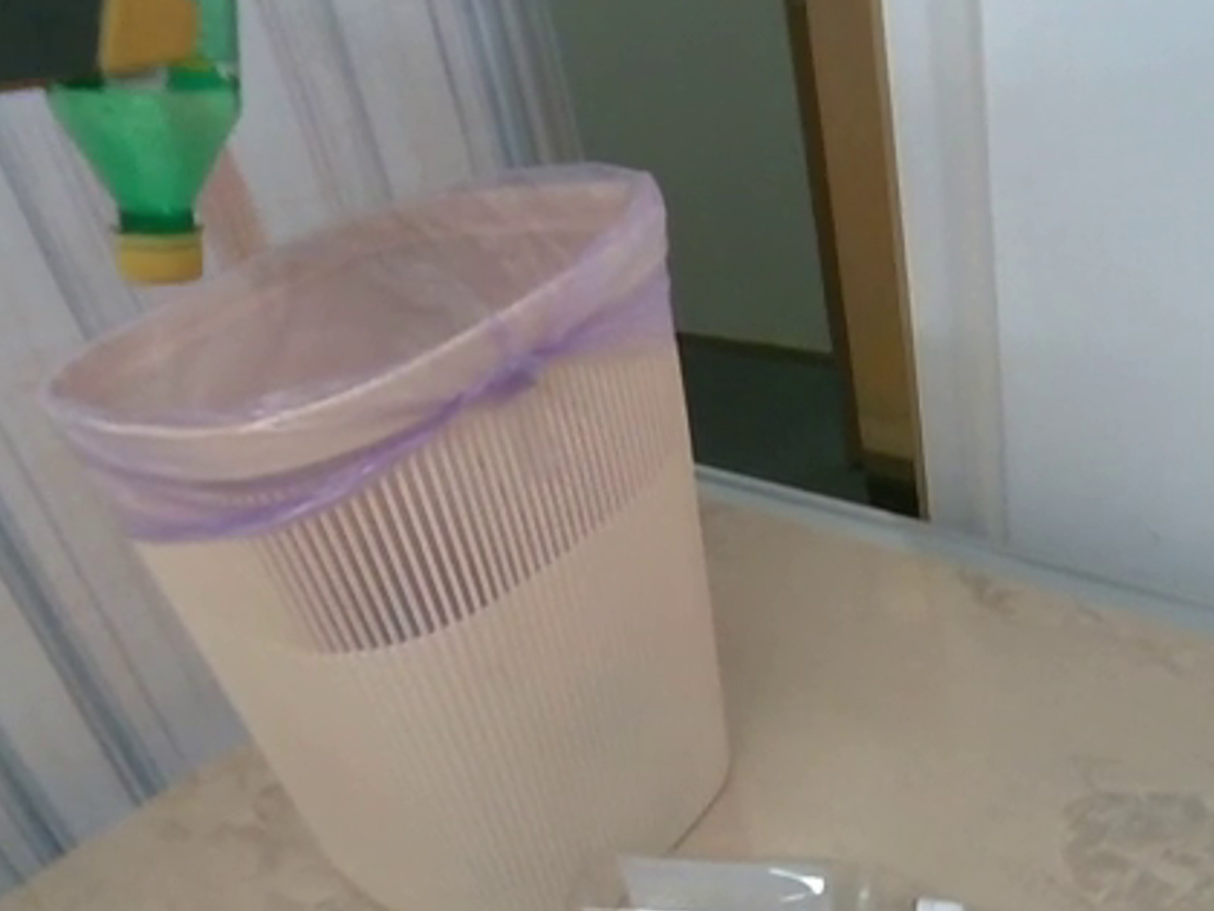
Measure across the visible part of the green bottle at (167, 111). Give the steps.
Actual span: about 5.6 cm
Edge pixels: (56, 111), (238, 111)
Span in the image = 238 - 56 = 182 px
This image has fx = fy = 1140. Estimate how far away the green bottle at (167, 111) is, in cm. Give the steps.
Depth = focal length * actual span / span in the image = 1140 * 5.6 / 182 = 35.1 cm
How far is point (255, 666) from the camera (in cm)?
48.9
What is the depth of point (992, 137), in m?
0.661
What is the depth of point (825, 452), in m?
2.487
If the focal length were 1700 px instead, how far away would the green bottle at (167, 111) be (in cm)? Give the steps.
Depth = focal length * actual span / span in the image = 1700 * 5.6 / 182 = 52.3 cm
